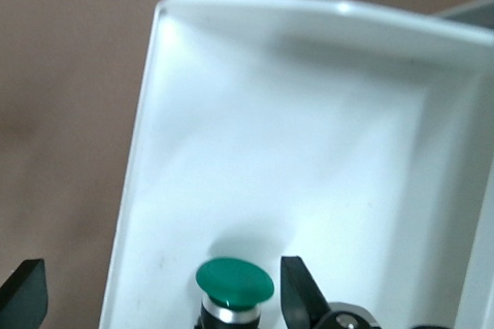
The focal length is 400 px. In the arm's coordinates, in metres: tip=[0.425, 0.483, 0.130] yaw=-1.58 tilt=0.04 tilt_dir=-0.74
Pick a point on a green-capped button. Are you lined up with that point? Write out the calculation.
Green-capped button: at (235, 283)
Spot straight below the gripper: (165, 227)
Offset right in the picture ≈ 0.033 m
Offset up in the picture ≈ -0.020 m
Picture right, in the arm's axes = (cos(yaw), sin(yaw)) = (cos(-1.58), sin(-1.58)) = (-0.009, -1.000)
Picture up, in the arm's axes = (-sin(yaw), cos(yaw)) = (1.000, -0.009)
Move = offset right × picture right + offset up × picture up = 0.033 × (-0.009, -1.000) + (-0.020) × (1.000, -0.009) = (-0.020, -0.033) m
Goal = tip + move = (0.425, 0.483) + (-0.020, -0.033) = (0.405, 0.450) m
Length of the move = √((-0.020)² + (-0.033)²) = 0.039 m
Lined up (within 0.02 m)? 0.039 ≥ 0.02, so no
